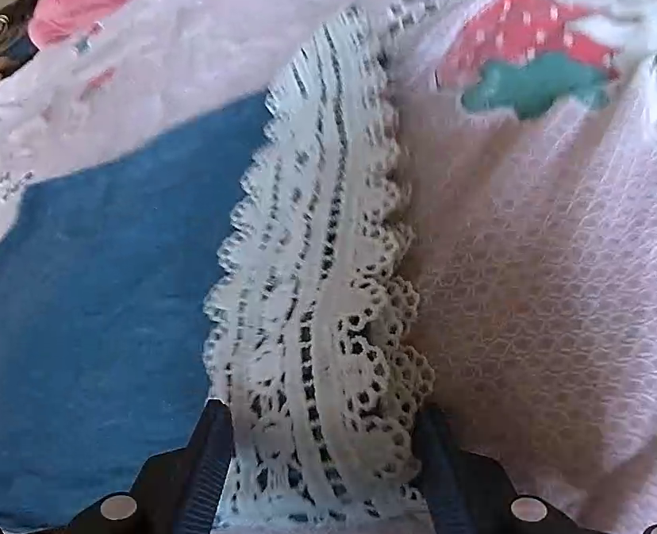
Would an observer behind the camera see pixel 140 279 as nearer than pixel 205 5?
Yes

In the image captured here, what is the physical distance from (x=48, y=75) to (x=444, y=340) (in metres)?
0.792

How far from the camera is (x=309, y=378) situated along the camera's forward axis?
11.4cm

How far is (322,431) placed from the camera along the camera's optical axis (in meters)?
0.107

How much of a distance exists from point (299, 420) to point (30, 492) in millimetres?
140

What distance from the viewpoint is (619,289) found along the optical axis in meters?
0.107

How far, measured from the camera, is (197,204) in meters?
0.207

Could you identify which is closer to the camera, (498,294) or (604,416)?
(604,416)

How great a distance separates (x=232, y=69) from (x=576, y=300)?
0.937 feet

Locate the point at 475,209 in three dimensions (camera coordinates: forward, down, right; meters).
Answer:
(0.132, -0.017, 0.041)

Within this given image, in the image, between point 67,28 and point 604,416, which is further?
point 67,28

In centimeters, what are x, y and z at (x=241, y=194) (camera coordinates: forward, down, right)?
(19.7, -3.0, -3.6)

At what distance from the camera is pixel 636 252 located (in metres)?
0.109

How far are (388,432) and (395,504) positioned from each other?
2.3cm

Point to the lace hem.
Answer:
[326, 281]

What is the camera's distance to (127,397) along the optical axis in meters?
0.160

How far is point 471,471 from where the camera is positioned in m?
0.085

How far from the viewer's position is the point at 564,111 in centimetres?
13.7
